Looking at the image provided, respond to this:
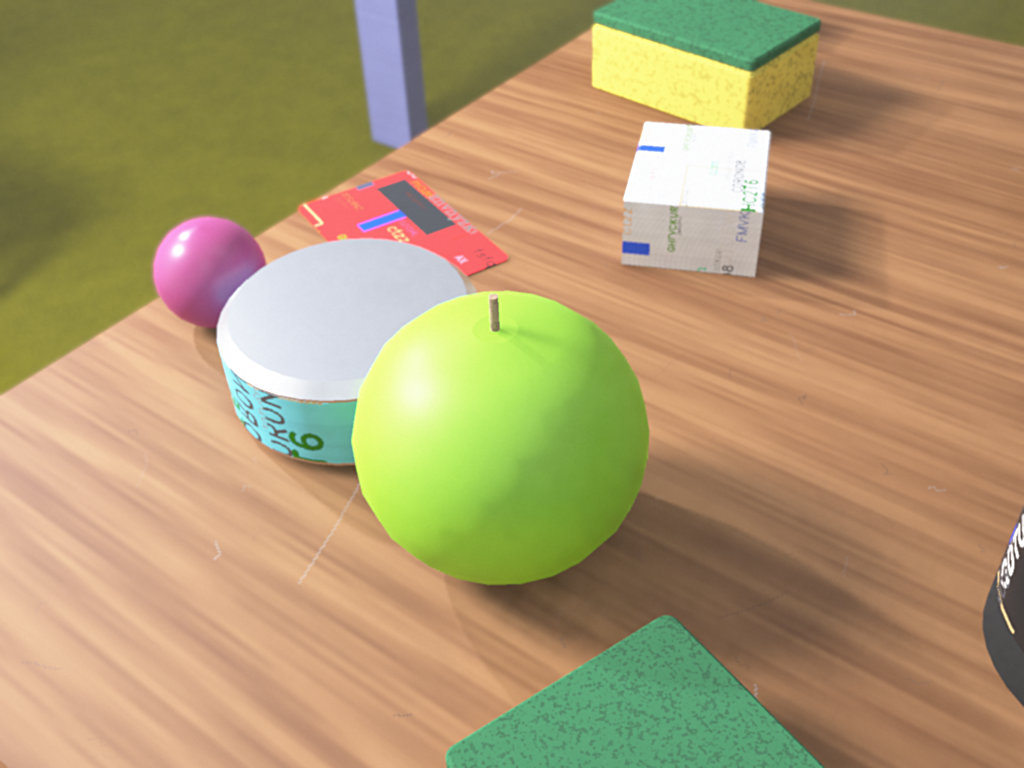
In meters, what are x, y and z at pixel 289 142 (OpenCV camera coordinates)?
(-0.437, -0.474, 2.117)

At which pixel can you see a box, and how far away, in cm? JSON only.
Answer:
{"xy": [696, 199], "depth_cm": 39.9}

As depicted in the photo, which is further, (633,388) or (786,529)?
(786,529)

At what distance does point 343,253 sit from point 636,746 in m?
0.203

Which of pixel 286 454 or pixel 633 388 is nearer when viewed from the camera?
pixel 633 388

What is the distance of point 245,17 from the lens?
260.8 centimetres

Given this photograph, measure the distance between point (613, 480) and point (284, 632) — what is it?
3.95 inches

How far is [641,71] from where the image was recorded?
51.1 cm

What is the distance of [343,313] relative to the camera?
13.54 inches

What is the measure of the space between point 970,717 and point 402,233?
0.907 ft

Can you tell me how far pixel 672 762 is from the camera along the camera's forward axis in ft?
0.749

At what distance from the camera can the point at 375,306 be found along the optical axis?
0.346 meters

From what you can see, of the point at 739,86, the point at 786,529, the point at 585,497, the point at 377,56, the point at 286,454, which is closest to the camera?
the point at 585,497

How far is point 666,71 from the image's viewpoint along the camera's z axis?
500 millimetres

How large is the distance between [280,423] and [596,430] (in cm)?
11.3

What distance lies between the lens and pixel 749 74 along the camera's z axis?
1.547 feet

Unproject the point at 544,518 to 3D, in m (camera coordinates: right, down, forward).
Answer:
(0.008, 0.033, 0.262)

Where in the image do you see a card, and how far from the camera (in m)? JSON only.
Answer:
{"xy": [404, 220], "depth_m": 0.449}

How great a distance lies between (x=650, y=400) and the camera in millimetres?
360
